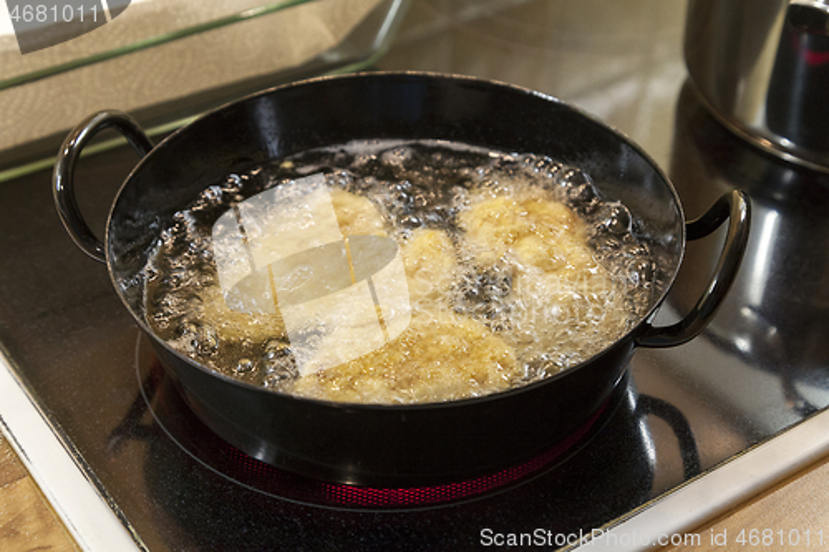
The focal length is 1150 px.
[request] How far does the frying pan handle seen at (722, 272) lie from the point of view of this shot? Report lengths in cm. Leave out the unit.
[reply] 45.3
